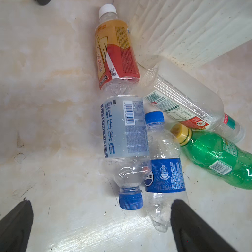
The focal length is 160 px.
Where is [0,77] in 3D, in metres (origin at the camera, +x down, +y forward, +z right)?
(-0.065, 0.206, -0.181)

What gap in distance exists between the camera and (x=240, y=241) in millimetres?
332

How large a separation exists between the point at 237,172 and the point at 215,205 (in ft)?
0.244

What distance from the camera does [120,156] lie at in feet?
0.684

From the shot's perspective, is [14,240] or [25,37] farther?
[25,37]

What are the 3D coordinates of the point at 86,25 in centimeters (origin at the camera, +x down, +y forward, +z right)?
(-16.9, 27.7, -7.1)

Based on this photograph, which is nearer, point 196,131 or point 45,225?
point 45,225

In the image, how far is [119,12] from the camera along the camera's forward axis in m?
0.274

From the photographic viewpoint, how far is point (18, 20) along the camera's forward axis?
0.228 meters

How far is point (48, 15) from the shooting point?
25.1cm

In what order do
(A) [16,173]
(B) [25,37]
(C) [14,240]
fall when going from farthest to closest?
(B) [25,37] → (A) [16,173] → (C) [14,240]

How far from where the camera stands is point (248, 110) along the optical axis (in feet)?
1.338

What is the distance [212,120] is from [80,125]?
208mm

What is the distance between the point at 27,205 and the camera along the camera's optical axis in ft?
0.297

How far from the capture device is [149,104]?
0.303 m

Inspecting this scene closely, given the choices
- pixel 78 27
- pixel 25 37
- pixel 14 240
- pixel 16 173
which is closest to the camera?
pixel 14 240

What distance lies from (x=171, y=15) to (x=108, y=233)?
0.287 meters

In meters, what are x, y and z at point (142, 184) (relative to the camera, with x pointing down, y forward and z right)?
(0.086, 0.266, 0.024)

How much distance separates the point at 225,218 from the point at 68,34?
409 mm

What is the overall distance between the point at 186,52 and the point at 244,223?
0.308m

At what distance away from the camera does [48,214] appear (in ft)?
0.680

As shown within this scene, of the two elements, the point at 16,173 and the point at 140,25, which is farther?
the point at 140,25

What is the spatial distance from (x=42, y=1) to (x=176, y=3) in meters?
0.207
